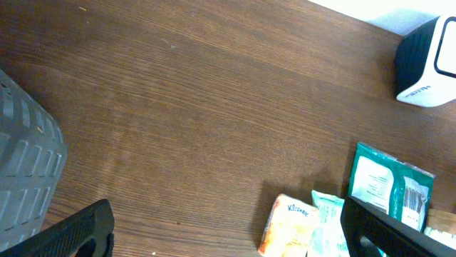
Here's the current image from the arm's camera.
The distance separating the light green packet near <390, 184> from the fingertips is 34.9 centimeters.
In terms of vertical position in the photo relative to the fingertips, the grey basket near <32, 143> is further up.
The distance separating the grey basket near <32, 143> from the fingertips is 17.8 centimeters.
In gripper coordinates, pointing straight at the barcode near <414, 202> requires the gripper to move down.
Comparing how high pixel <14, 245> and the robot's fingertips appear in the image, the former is lower.
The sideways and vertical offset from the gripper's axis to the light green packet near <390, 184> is 24.1 centimeters right and 15.2 centimeters down.
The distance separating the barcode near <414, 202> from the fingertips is 37.7 centimeters.
